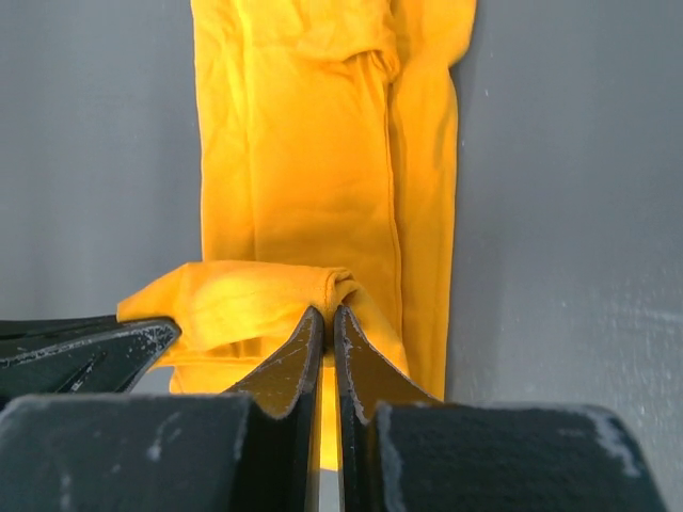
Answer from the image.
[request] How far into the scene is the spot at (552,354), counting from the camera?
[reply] The distance between the lens and the spot at (552,354) is 21.5 centimeters.
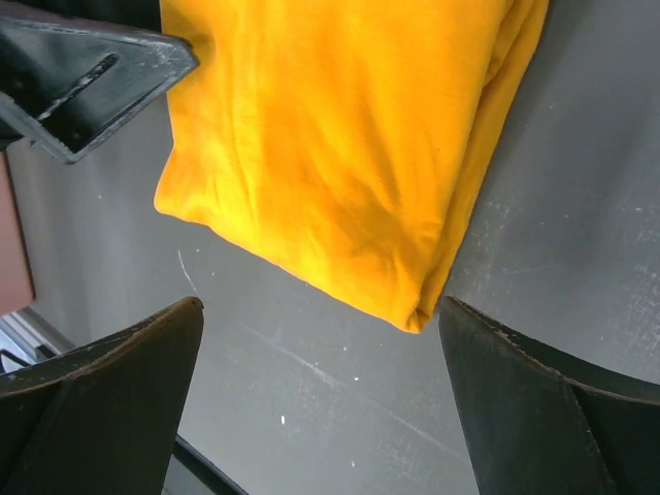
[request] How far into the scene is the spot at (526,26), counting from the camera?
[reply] The distance between the lens and the spot at (526,26) is 14.4 centimeters.
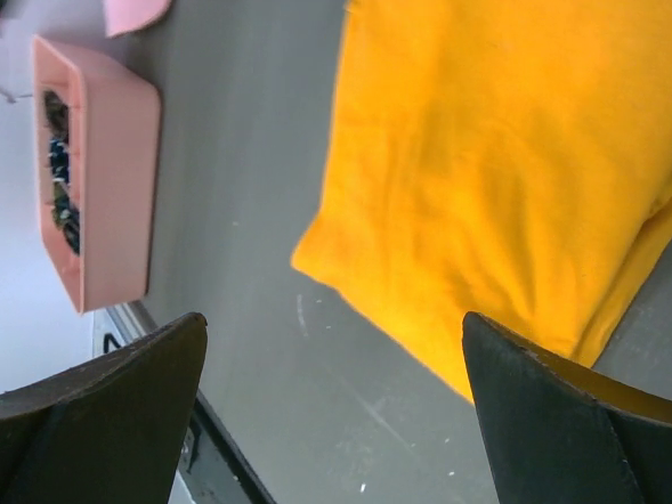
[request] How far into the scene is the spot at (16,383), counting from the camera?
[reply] The distance between the lens and the spot at (16,383) is 79.6 centimeters.
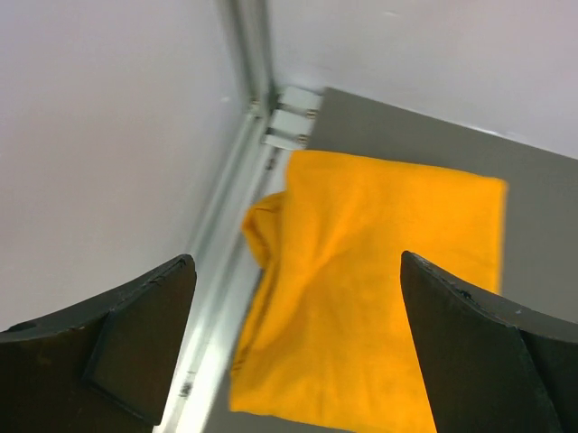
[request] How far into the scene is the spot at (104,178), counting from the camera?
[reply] The distance between the lens and the spot at (104,178) is 19.7 centimeters.
